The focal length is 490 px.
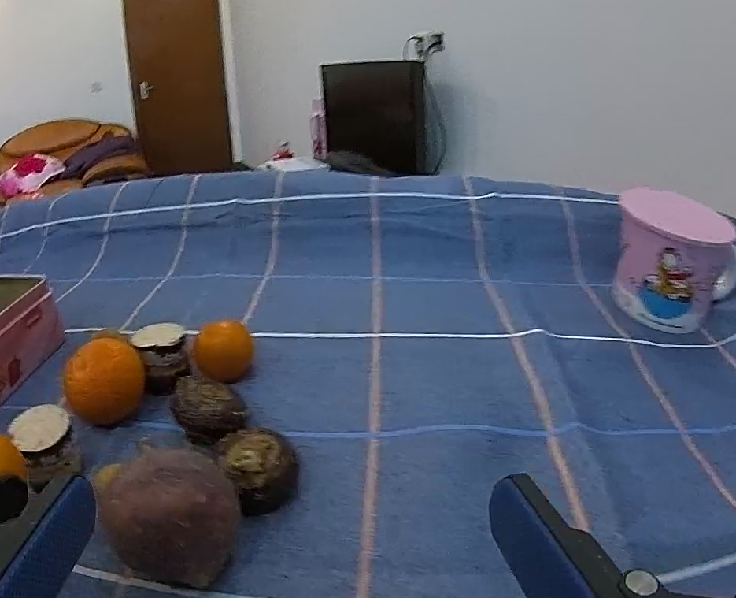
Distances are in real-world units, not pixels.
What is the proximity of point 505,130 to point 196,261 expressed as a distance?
1264 millimetres

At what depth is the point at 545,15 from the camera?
112.5 centimetres

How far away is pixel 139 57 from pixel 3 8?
55.45 inches

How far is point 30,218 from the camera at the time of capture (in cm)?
45.4

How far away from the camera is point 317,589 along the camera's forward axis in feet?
0.48

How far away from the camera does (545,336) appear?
299 millimetres

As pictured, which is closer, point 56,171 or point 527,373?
point 527,373

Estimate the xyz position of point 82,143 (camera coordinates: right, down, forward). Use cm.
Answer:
(-220.8, -130.0, 321.7)

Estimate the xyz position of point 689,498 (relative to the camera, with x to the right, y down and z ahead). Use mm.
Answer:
(156, 87, 176)

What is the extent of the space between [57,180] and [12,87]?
130.0 cm

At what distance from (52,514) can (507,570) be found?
0.15 m

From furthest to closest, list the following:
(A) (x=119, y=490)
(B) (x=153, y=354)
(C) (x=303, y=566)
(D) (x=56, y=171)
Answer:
1. (D) (x=56, y=171)
2. (B) (x=153, y=354)
3. (C) (x=303, y=566)
4. (A) (x=119, y=490)

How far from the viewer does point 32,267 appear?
41.4 centimetres

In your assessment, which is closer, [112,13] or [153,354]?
[153,354]

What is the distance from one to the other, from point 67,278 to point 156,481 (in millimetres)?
348

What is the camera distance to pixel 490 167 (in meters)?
1.52

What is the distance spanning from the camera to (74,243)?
1.417 ft

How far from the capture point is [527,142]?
52.70 inches

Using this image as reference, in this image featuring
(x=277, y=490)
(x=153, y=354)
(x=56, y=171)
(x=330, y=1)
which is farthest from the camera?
(x=56, y=171)

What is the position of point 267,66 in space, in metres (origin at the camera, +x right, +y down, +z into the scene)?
(-0.675, -1.714, 3.200)

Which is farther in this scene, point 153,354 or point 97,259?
point 97,259

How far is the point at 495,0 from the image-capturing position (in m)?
1.26

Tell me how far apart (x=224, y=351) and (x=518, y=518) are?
0.640ft
